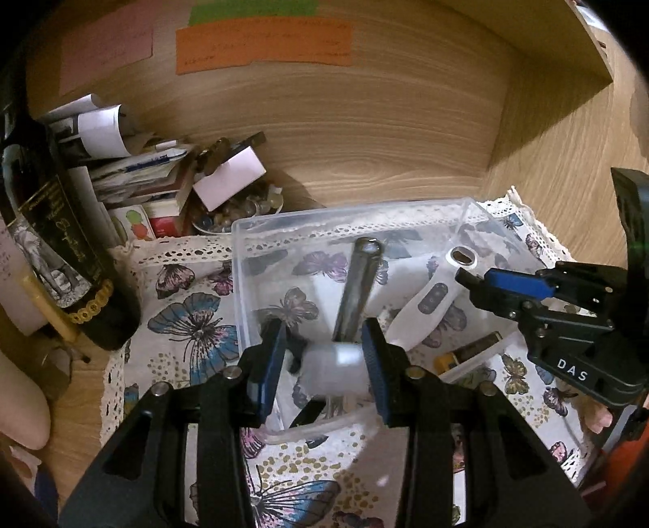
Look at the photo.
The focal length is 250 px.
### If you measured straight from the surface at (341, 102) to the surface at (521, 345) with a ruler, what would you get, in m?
0.353 metres

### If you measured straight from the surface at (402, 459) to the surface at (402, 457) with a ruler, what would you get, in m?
0.002 metres

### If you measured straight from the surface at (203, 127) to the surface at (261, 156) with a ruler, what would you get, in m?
0.085 metres

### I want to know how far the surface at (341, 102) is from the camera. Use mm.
270 millimetres

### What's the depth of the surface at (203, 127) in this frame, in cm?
24.1 centimetres

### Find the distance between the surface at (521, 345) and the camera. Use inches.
7.4 inches

